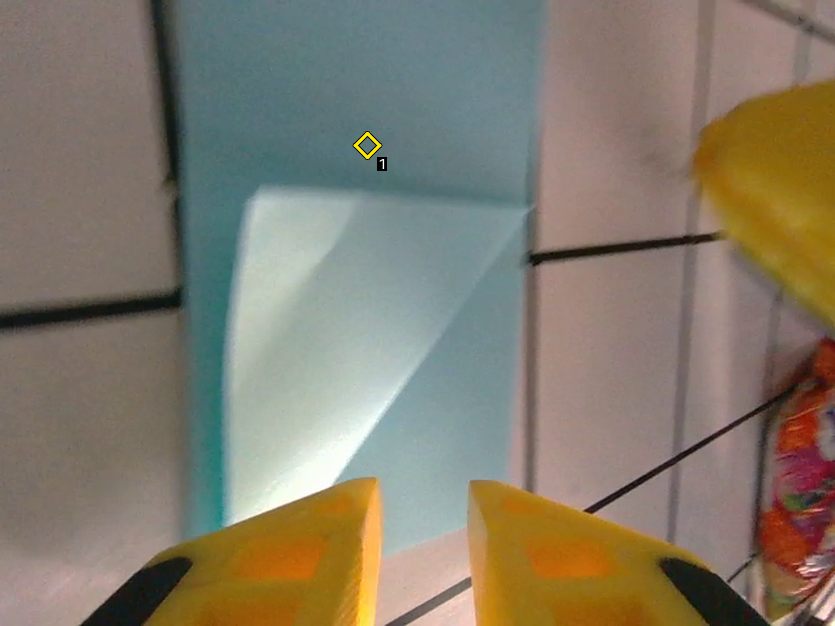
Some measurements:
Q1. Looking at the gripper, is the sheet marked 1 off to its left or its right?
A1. Left, no doubt.

